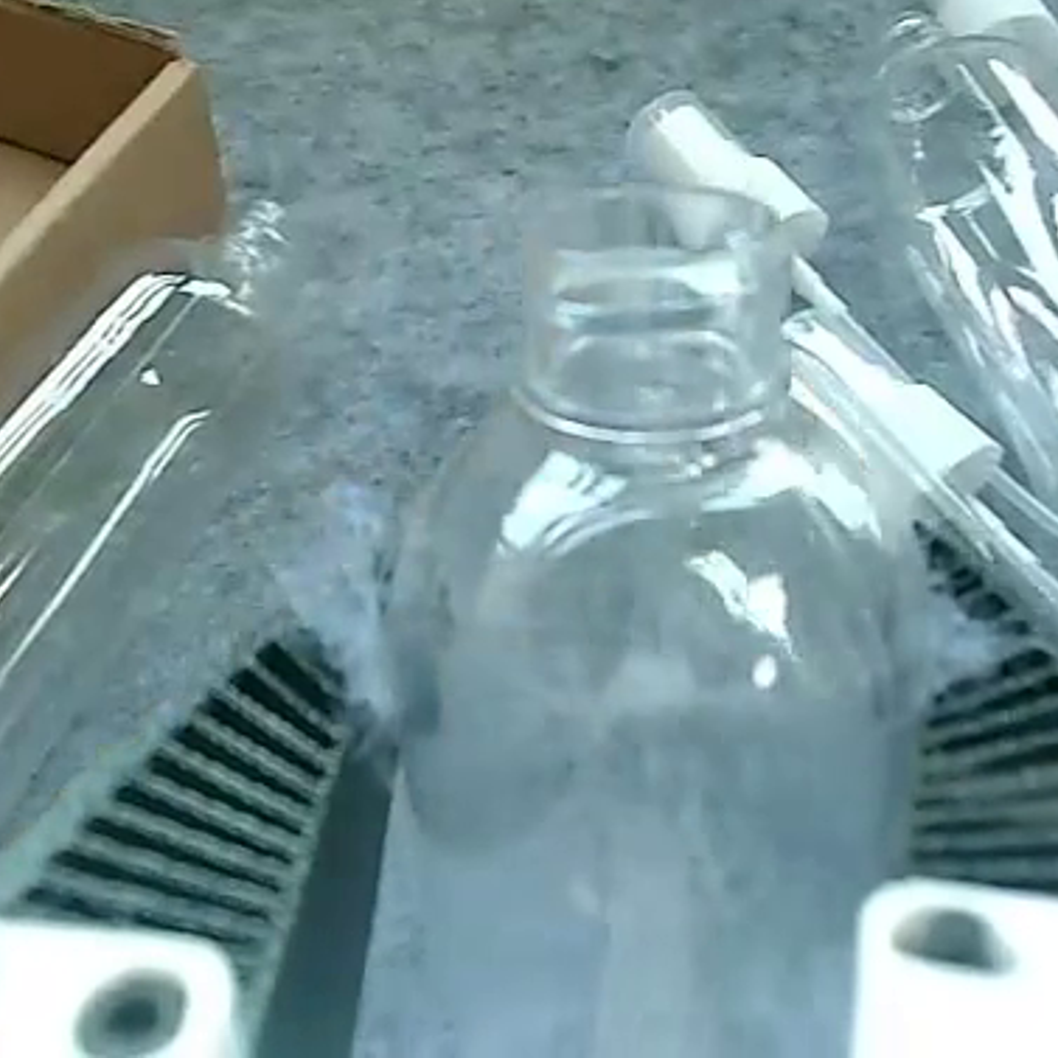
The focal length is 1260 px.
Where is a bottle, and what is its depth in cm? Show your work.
Pixel: (658, 596)
Endpoints: (388, 621), (910, 621)
Size in the image = 910 - 388 = 522 px
Actual size: about 4.4 cm
Depth = focal length * actual size / size in the image = 1260 * 4.4 / 522 = 10.6 cm
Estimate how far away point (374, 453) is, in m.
0.227
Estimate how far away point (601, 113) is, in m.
0.281
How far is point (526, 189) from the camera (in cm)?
26.7
